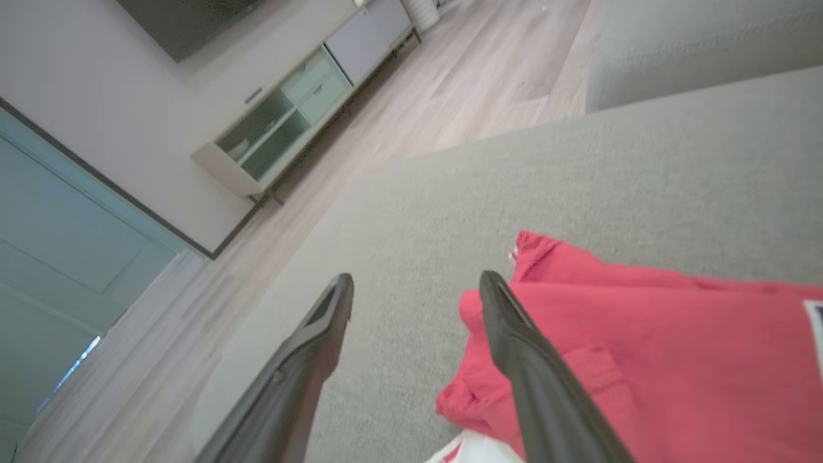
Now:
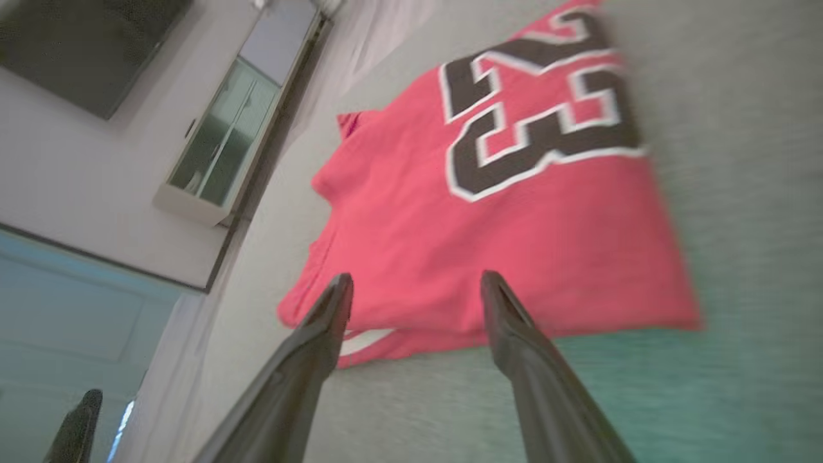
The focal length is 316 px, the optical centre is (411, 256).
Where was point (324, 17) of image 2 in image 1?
[414, 31]
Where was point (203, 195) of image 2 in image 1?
[244, 165]
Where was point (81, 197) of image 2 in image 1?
[125, 127]
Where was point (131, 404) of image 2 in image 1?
[98, 338]
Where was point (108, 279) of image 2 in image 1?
[121, 211]
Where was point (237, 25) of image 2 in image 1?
[331, 13]
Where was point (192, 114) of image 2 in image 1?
[260, 82]
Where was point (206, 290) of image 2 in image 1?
[212, 256]
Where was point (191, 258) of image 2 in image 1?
[210, 221]
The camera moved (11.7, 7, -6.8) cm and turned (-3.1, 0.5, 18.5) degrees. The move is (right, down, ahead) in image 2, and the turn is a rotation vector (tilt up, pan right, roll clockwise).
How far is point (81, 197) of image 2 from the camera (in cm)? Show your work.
In image 1: (125, 127)
Lens distortion: too large to triangulate
Depth by eye: about 166.3 cm
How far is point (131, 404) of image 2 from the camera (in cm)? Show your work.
In image 1: (98, 338)
Lens distortion: too large to triangulate
Depth by eye: about 227.0 cm
